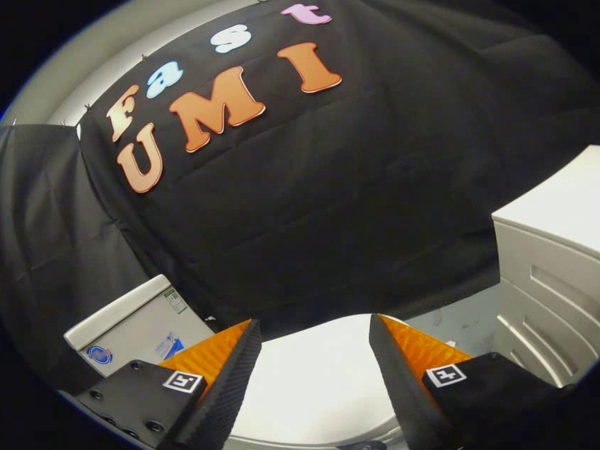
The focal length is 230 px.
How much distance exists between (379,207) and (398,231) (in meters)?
0.156

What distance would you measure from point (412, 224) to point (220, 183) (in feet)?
2.923

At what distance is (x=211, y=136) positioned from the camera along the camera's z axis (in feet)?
2.968

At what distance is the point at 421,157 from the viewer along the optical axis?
0.839 metres

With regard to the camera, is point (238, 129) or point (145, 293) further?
point (238, 129)

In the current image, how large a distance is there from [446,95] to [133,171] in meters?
1.662

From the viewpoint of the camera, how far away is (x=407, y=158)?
0.850m

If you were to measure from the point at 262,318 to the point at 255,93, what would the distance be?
52.56 inches

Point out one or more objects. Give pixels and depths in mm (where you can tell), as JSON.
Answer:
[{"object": "white cabinet", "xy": [569, 285]}, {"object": "white toilet lid", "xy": [314, 384]}, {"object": "black cloth wall", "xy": [350, 200], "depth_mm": 937}]

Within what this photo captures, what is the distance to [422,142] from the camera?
0.817 metres

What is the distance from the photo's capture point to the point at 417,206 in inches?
35.78

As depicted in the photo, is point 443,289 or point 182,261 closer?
point 443,289

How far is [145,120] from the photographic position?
893mm

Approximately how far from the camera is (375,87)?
770 mm

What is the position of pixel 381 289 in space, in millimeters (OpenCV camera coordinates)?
(412, 379, 1064)

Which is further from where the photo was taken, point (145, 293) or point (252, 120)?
point (252, 120)

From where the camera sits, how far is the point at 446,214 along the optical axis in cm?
89.6

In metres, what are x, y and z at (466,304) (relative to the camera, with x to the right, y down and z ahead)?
(0.836, 0.467, 0.853)
